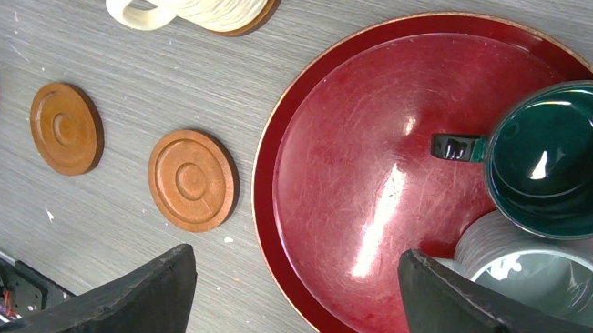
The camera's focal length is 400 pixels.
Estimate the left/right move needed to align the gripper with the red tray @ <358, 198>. 0.053 m right
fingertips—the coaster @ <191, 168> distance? 0.293 m
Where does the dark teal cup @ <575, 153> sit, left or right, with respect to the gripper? right
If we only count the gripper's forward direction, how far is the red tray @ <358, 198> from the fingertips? 0.154 m
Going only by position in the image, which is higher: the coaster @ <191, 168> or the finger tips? the coaster @ <191, 168>
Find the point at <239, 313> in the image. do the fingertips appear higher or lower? higher
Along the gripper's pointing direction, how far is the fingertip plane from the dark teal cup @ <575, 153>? 0.127 m
